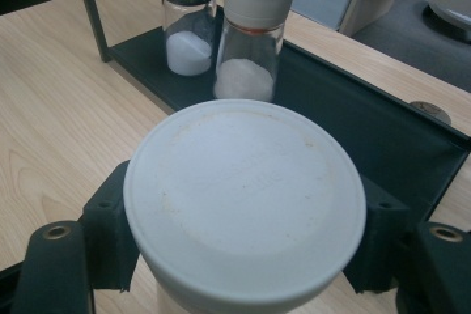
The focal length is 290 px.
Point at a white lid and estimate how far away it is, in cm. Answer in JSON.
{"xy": [245, 198], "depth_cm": 7.5}
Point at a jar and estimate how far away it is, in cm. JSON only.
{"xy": [189, 20], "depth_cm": 35.0}
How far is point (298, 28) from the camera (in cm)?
54.5
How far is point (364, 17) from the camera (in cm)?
168.5
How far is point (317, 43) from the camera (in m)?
0.51
